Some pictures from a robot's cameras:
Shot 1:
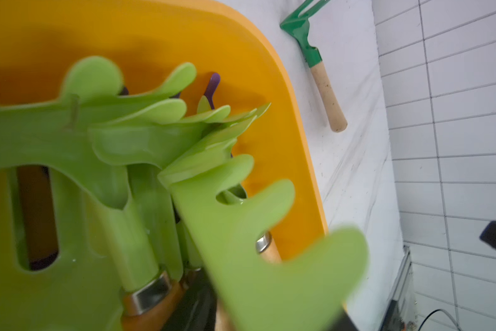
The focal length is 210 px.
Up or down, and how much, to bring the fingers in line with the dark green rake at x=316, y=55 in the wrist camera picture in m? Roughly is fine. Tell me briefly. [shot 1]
Shift 0.07 meters up to line up.

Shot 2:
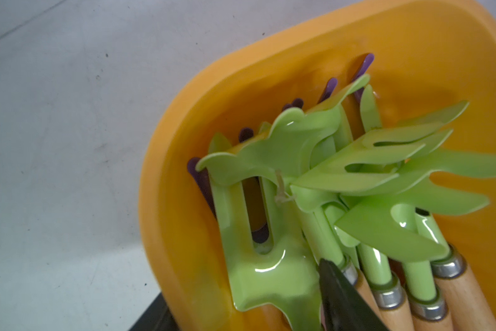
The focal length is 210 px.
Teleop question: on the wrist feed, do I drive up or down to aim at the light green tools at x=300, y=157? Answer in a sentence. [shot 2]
It has to go up to point at the light green tools at x=300, y=157.

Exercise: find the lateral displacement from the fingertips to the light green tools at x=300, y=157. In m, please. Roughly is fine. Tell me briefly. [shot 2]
Close to 0.02 meters to the right.

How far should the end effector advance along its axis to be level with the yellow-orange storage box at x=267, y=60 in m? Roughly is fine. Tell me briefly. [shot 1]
0.07 meters from the fingertips.

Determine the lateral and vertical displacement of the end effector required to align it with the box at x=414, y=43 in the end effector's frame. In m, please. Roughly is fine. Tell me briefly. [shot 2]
Correction is 0.07 meters to the right and 0.09 meters up.

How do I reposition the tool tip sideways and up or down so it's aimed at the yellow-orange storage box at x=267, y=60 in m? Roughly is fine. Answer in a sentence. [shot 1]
Move 0.01 meters to the right and 0.08 meters up to align with the yellow-orange storage box at x=267, y=60.

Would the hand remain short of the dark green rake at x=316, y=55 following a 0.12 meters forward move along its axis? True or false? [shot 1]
true

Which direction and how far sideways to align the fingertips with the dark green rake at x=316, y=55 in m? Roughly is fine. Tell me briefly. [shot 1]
Just about 0.08 meters to the right.

